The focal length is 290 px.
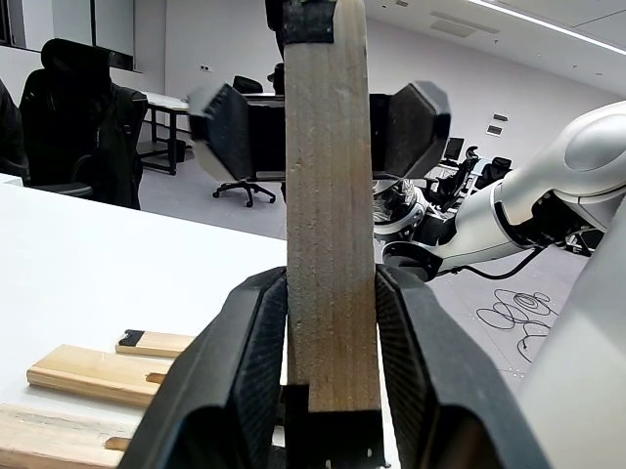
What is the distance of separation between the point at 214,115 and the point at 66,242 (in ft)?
1.679

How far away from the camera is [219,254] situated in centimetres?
55.1

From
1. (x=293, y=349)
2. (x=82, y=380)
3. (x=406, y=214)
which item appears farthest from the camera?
(x=406, y=214)

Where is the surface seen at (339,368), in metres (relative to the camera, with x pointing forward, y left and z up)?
(0.089, -0.005, -0.035)

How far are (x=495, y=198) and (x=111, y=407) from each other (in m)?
0.418

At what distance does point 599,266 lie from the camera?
18.2cm

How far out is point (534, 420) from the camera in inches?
7.56

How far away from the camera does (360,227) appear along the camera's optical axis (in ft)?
0.311

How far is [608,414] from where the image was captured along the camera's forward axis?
0.160 metres

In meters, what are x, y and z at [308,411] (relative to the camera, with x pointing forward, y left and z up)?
(0.088, 0.004, -0.047)

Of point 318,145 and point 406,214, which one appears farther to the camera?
point 406,214

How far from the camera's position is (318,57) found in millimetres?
103

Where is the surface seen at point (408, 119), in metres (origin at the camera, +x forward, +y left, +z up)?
(0.122, -0.035, 0.055)

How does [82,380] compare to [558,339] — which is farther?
[82,380]

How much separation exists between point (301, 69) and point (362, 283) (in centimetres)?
7.6

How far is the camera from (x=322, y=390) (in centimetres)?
8.8

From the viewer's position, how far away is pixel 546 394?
18.9cm

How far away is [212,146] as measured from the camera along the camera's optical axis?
0.369 ft

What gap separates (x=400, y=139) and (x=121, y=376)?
1.024 feet

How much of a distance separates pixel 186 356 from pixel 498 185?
0.339m

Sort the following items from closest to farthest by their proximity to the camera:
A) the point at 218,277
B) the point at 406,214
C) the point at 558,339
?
the point at 558,339
the point at 406,214
the point at 218,277

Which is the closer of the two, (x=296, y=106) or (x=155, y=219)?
(x=296, y=106)
